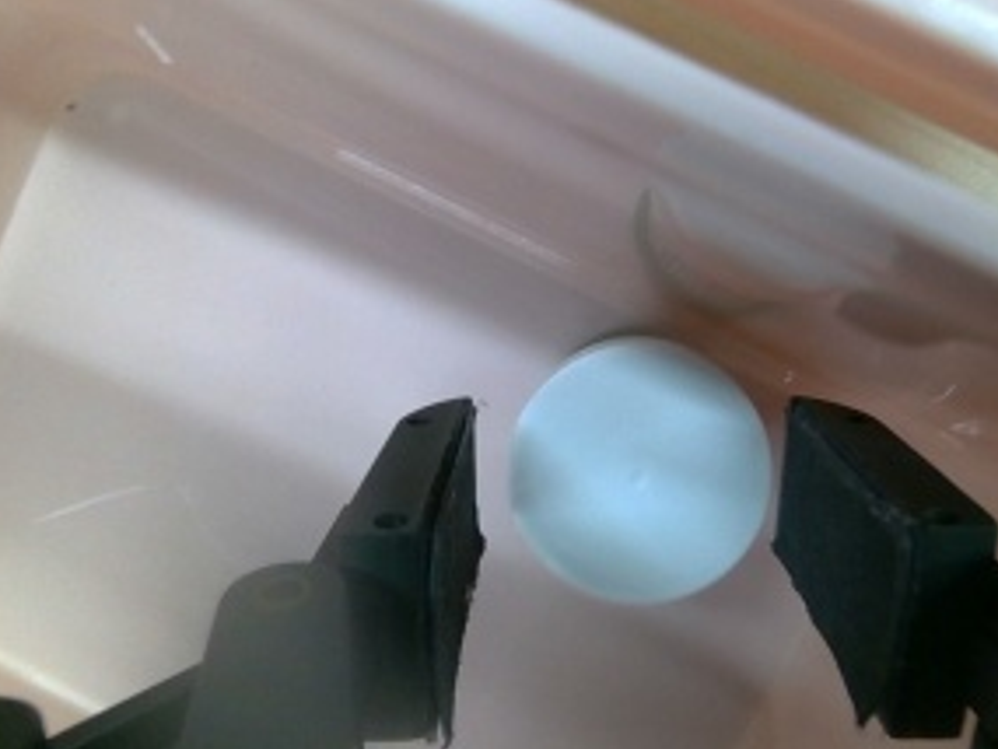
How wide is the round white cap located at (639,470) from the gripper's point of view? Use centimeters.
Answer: 4
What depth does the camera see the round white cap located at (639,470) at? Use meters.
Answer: 0.11
